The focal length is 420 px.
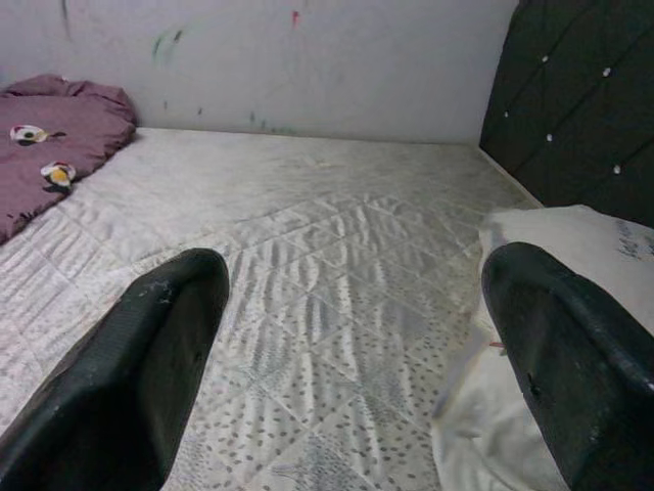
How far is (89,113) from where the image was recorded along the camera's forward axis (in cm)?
125.1

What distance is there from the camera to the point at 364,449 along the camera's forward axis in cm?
47.5

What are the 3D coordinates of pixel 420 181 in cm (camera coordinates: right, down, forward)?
(25.8, -18.2, 117.4)

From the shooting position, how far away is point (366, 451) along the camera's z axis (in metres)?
0.472

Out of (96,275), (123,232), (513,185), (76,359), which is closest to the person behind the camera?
(76,359)

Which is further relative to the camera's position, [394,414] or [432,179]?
[432,179]

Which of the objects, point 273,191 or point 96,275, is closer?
point 96,275

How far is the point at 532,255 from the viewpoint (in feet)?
0.303

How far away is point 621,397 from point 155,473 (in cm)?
7.3

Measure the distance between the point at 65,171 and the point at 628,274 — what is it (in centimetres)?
113.2

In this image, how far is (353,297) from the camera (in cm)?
71.2

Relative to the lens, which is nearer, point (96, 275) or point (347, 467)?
point (347, 467)

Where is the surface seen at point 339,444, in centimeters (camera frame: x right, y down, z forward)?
(1.3, 22.7, 47.9)

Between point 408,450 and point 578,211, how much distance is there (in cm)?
51.2

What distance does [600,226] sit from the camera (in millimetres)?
650

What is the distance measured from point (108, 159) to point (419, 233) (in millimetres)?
870

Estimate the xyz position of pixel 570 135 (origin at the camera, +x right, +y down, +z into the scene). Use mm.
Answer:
(579, -265, 990)

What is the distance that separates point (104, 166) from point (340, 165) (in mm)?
648

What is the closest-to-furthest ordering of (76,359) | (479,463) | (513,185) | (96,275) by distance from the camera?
(76,359) < (479,463) < (96,275) < (513,185)

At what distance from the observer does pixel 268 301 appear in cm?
68.4

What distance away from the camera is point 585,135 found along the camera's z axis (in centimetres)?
94.4

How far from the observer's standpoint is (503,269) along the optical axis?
0.318 feet

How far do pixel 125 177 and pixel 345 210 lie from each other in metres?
0.572
